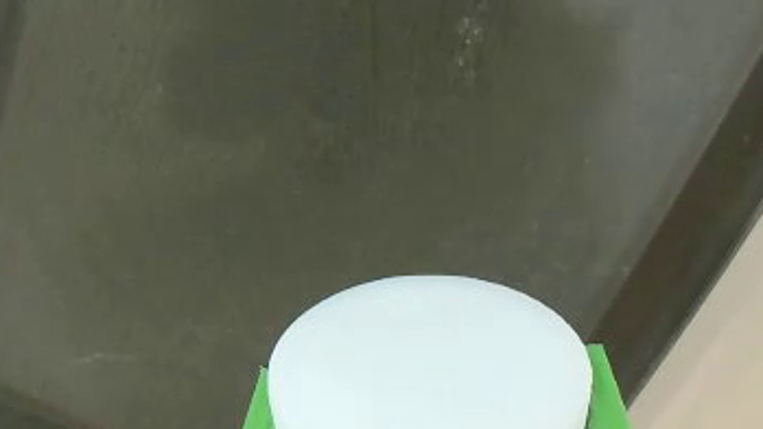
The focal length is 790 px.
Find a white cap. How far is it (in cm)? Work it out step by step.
Location: (427, 392)
Opposite edges: (272, 409), (587, 409)
Span in the image = 587 - 272 = 315 px
Actual span: about 4.9 cm
Distance from the camera = focal length * actual span / span in the image = 790 * 4.9 / 315 = 12.3 cm
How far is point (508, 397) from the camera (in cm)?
12.1
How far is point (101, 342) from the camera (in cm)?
30.6
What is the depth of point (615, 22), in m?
0.251
